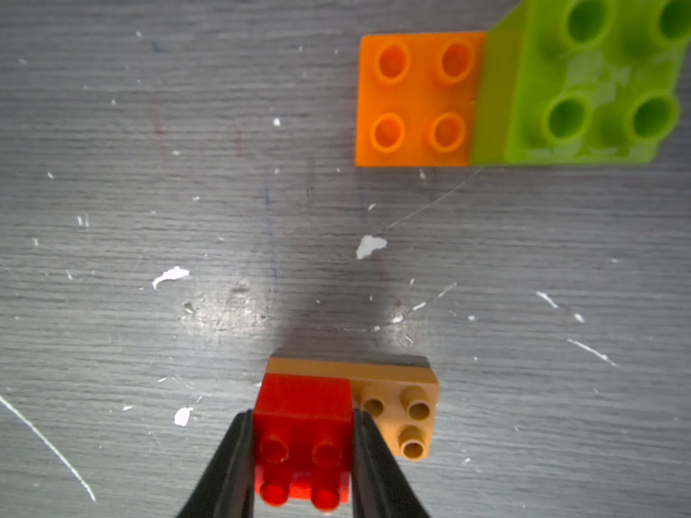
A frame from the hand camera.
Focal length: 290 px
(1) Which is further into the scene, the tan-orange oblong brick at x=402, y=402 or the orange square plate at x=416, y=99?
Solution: The tan-orange oblong brick
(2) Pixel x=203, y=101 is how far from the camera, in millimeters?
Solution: 87 millimeters
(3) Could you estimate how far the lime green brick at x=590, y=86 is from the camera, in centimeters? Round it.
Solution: 6 centimeters
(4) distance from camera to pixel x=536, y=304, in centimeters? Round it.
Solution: 11 centimeters
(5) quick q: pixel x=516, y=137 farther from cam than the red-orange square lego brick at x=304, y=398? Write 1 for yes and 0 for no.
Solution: 0
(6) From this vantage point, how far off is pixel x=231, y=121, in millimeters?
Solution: 89 millimeters
